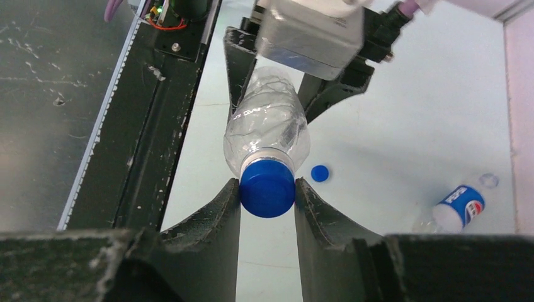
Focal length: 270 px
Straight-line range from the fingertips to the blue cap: 0.9 centimeters.
